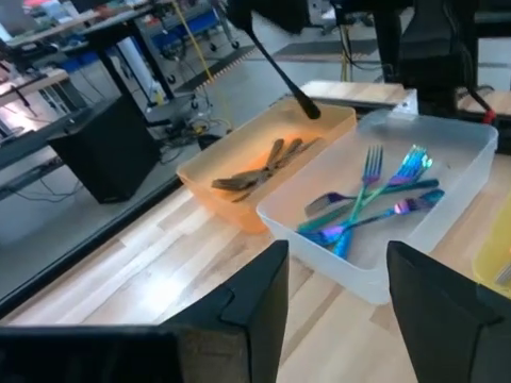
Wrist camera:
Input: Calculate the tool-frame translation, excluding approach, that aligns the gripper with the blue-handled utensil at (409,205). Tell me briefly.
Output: Shift 4.4 in to the right and 4.0 in down.
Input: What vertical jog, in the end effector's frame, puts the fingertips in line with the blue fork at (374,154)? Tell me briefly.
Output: Shift 2.7 in down.
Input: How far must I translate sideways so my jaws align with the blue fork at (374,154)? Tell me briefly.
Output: It's 3.6 in to the right.
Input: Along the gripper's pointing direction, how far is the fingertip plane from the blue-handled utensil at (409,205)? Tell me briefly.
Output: 11.6 in in the pointing direction.
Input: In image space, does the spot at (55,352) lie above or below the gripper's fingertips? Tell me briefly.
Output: In the camera image, the spot at (55,352) is below the gripper's fingertips.
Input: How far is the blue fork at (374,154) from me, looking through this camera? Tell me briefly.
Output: Depth: 20.9 in.
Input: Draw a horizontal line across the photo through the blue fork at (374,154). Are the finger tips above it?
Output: No.
